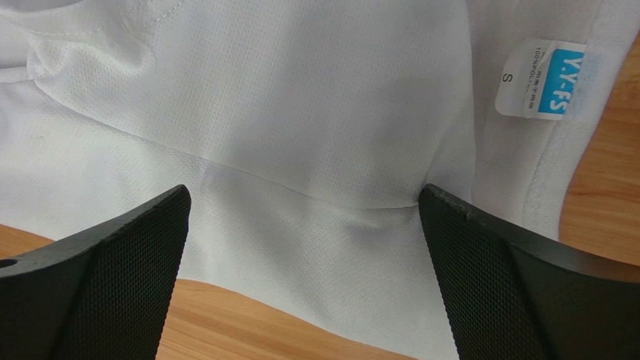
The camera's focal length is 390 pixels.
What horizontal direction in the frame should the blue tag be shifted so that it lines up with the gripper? left
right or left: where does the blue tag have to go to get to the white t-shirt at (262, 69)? left
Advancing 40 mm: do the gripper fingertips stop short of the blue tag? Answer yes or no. no
